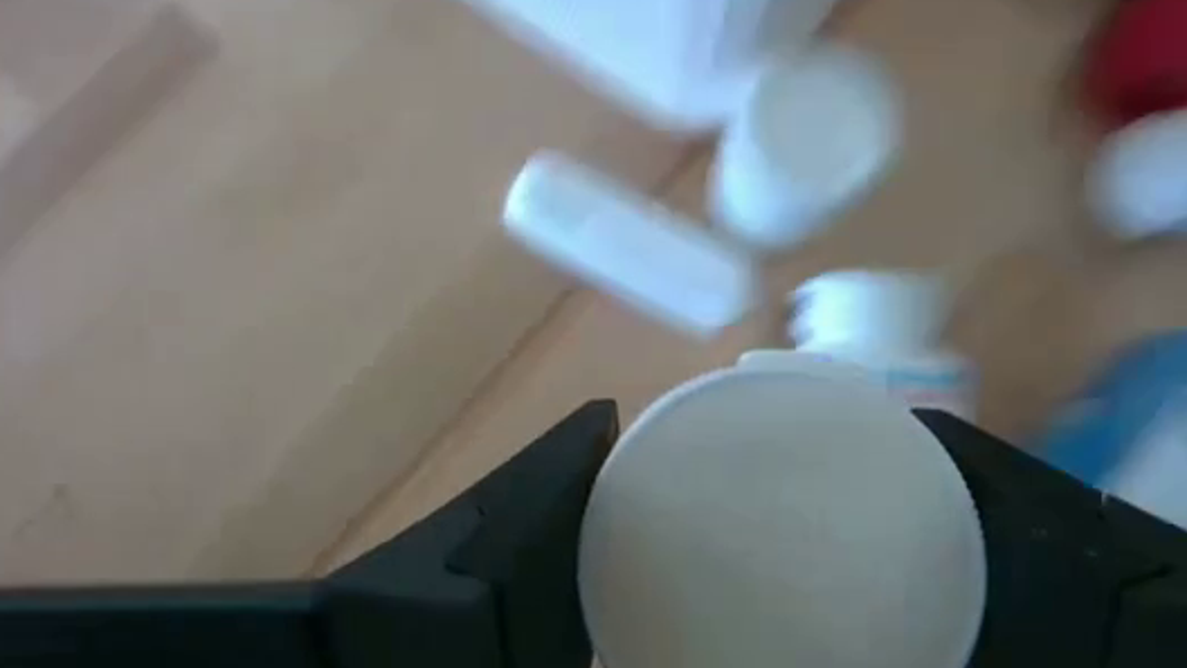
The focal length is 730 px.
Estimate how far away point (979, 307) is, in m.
0.245
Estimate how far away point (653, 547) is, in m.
0.082
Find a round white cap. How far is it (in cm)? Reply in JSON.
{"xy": [781, 536], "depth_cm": 8.2}
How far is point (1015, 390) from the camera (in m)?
0.242
